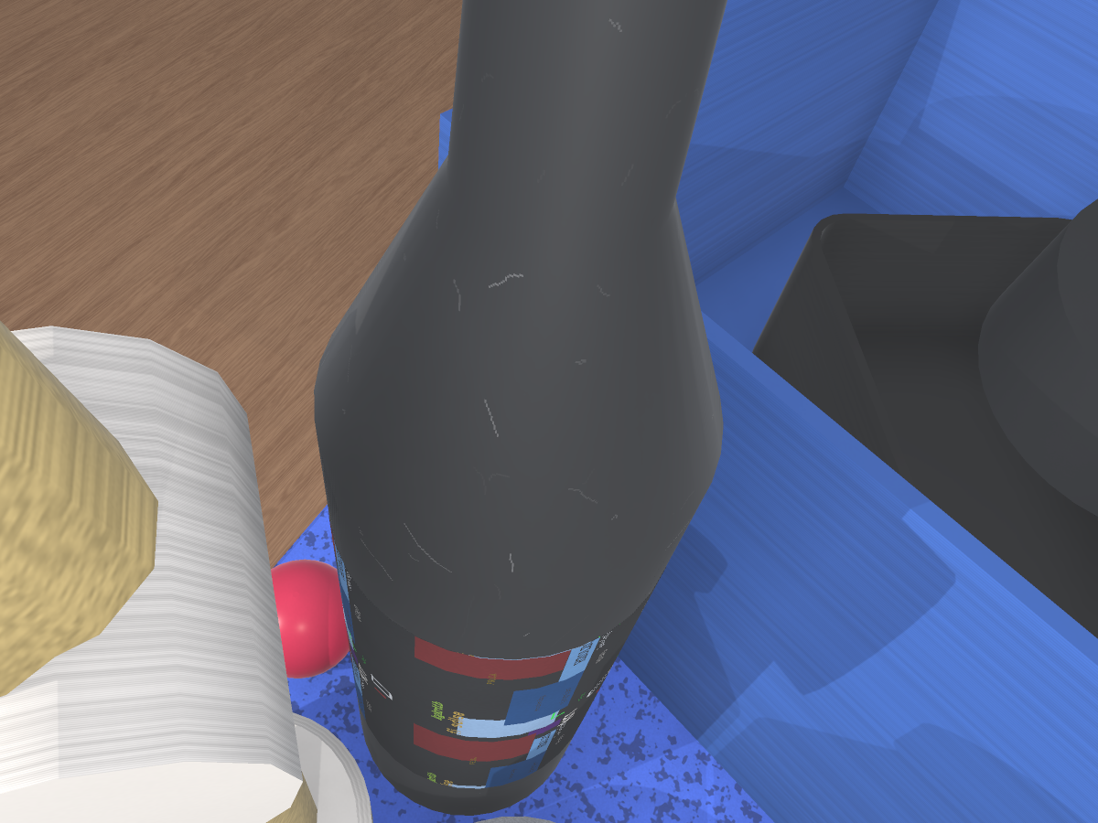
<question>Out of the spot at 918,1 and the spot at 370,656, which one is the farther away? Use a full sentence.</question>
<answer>Between the spot at 918,1 and the spot at 370,656, the greater distance from the camera belongs to the spot at 918,1.</answer>
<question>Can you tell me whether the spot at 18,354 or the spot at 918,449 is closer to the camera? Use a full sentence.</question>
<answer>Of the spot at 18,354 and the spot at 918,449, the one in front from the camera's view is the spot at 18,354.</answer>
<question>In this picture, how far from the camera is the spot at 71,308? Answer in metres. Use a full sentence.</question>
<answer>From the lens, the spot at 71,308 is about 1.189 m away.</answer>
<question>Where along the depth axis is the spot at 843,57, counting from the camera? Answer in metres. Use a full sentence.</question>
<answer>The spot at 843,57 appears at a camera distance of 0.382 m.</answer>
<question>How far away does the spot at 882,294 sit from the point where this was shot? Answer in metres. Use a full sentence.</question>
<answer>The range from the camera to the spot at 882,294 is 0.411 m.</answer>
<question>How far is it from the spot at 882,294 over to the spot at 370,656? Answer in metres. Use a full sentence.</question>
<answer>The straight-line distance between the spot at 882,294 and the spot at 370,656 is 0.305 m.</answer>
